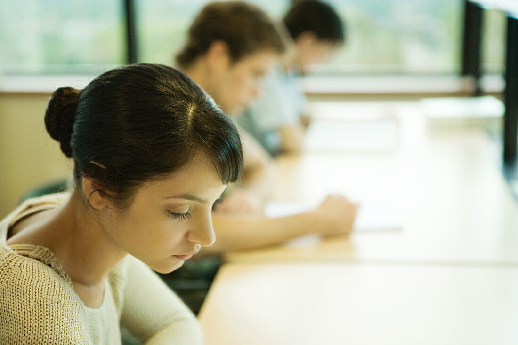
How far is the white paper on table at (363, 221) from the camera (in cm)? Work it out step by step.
Endpoints: (267, 216), (400, 218)
True span ≈ 35.2 cm
Apparent span = √((400 - 267)² + (218 - 216)²) = 133 px
Focal length ≈ 580 px
Distance = focal length · true span / apparent span = 580 · 35.2 / 133 = 153.5 cm
